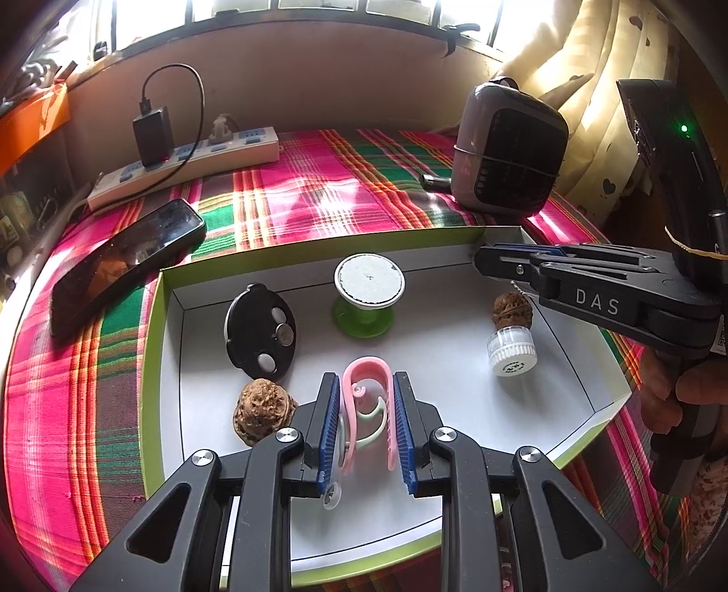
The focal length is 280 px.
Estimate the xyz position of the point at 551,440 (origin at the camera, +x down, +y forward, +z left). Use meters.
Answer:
(0.075, 0.122, -0.107)

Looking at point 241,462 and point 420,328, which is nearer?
point 241,462

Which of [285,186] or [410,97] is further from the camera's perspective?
[410,97]

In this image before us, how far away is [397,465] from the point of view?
112 millimetres

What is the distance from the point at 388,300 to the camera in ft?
0.423

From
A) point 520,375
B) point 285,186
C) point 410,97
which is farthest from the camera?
point 410,97

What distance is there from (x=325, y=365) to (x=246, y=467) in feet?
0.258

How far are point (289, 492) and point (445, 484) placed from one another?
0.043m

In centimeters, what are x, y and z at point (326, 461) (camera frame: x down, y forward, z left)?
(4.5, 7.4, 1.1)

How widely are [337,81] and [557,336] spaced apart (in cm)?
46.7

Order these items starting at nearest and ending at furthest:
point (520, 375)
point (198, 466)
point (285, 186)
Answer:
point (198, 466), point (520, 375), point (285, 186)

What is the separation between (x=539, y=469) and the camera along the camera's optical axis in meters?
0.055

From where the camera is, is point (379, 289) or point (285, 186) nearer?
point (379, 289)

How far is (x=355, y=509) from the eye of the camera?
98 millimetres

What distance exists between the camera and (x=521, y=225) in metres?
0.258

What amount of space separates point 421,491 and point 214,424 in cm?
9.9

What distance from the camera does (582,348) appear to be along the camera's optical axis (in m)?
0.144

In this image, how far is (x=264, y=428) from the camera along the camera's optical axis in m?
0.092

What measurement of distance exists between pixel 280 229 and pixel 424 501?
19.8 cm

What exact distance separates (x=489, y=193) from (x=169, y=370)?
28.3 centimetres

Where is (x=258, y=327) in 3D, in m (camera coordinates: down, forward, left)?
(0.008, 0.121, 0.048)

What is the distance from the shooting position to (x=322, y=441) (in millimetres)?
76

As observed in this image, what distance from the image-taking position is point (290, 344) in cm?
13.6
